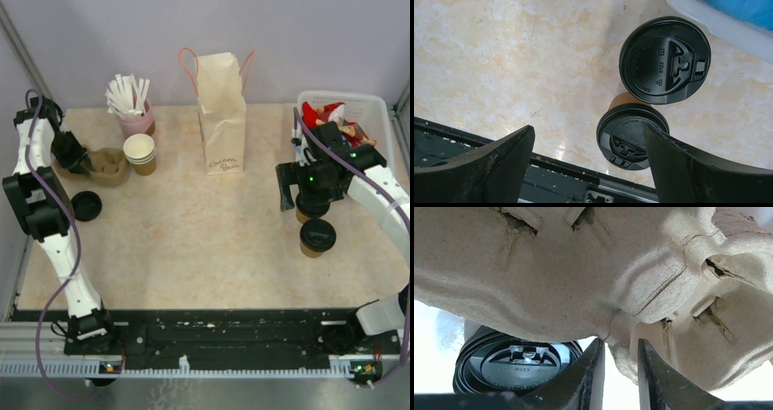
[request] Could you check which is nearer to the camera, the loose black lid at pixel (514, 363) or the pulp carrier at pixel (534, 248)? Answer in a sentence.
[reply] Of the loose black lid at pixel (514, 363) and the pulp carrier at pixel (534, 248), the lower depth value goes to the pulp carrier.
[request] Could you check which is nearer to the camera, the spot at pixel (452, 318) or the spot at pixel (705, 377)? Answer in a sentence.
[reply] Of the spot at pixel (452, 318) and the spot at pixel (705, 377), the lower depth value goes to the spot at pixel (705, 377).
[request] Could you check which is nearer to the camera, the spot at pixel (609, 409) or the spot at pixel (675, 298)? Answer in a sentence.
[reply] Of the spot at pixel (609, 409) and the spot at pixel (675, 298), the lower depth value goes to the spot at pixel (675, 298).
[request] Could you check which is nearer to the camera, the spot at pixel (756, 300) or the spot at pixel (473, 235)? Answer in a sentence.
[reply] Of the spot at pixel (756, 300) and the spot at pixel (473, 235), the lower depth value goes to the spot at pixel (473, 235).
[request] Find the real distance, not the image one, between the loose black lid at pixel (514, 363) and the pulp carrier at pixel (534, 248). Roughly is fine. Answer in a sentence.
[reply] A straight line from the loose black lid at pixel (514, 363) to the pulp carrier at pixel (534, 248) would be 10 cm long.
